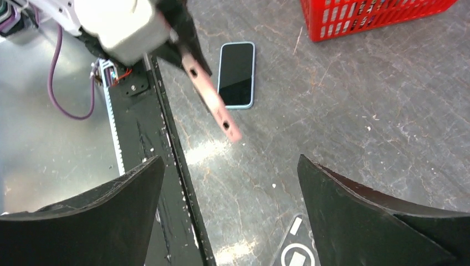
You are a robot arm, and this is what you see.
How much approach distance remains between the fingertips and the phone at column 235, row 88?
1. 21.9 centimeters
2. 30.9 centimeters
3. 43.6 centimeters
4. 61.6 centimeters
=> 2
Which side would I find the red basket at column 337, row 18 on relative to my fingers, left or right?
1. left
2. right
=> 2
What lateral offset do the fingertips have to make up to be aligned with the phone at column 235, row 88, in centimetres?
=> 0.8 centimeters to the right
How far is it, along the gripper's heading, from the fingertips to the red basket at column 337, row 18?
1. 34.0 centimeters
2. 7.5 centimeters
3. 20.5 centimeters
4. 12.4 centimeters
=> 1
